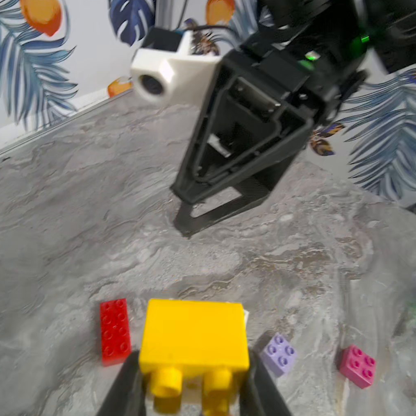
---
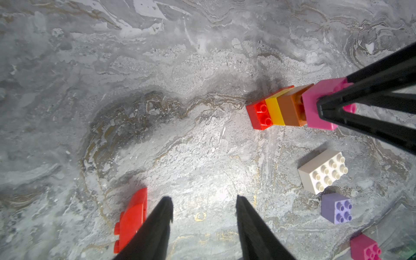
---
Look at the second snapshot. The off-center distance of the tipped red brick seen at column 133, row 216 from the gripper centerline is 6.4 centimeters left.
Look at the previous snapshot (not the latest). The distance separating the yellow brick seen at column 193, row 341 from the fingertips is 1.7 centimeters.
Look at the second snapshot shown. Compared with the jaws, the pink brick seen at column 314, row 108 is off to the right.
